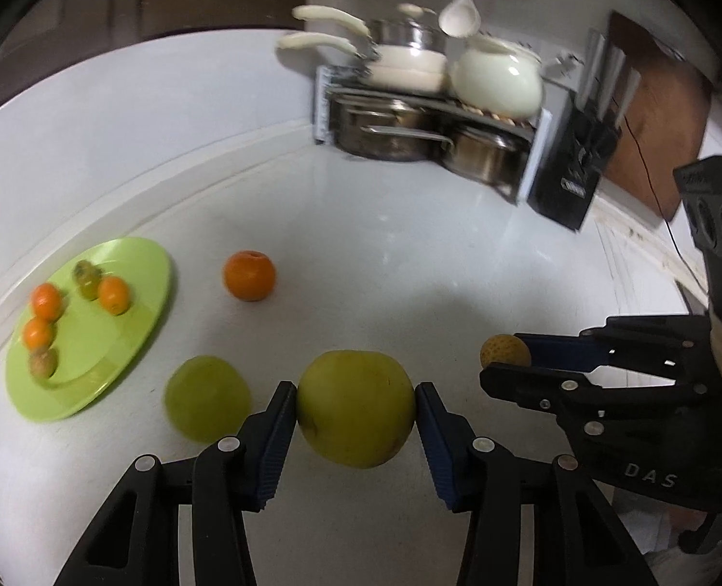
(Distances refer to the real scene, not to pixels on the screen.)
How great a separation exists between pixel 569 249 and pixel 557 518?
16.49 inches

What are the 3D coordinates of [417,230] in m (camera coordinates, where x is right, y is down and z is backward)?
(0.064, -0.071, -0.327)

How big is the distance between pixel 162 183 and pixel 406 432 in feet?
1.350

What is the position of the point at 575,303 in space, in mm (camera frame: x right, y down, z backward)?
(236, 8, -265)

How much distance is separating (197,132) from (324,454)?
441mm

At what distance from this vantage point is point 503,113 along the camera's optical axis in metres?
0.353

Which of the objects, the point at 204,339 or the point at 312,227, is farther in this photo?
the point at 312,227

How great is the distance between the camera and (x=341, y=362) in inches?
4.31

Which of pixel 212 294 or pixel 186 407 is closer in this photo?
pixel 186 407

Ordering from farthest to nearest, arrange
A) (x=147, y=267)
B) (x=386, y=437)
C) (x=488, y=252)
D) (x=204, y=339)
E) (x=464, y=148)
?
(x=464, y=148), (x=488, y=252), (x=147, y=267), (x=204, y=339), (x=386, y=437)

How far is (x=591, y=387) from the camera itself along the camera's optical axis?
0.085 meters

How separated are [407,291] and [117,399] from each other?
9.89 inches

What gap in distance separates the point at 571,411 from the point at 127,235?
0.455 metres

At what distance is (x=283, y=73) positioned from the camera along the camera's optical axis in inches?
15.87

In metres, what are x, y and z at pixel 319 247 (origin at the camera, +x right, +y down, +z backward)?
(-0.041, -0.044, -0.287)

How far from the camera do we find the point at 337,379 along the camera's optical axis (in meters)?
0.103

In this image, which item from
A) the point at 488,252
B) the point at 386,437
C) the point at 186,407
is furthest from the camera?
the point at 488,252

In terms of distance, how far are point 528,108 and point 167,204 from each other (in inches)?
21.51

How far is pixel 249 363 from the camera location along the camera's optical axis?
0.617ft

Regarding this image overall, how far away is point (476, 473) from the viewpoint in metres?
0.066

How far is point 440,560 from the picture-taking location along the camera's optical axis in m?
0.105

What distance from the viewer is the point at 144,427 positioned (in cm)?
14.1

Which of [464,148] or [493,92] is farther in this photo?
[464,148]
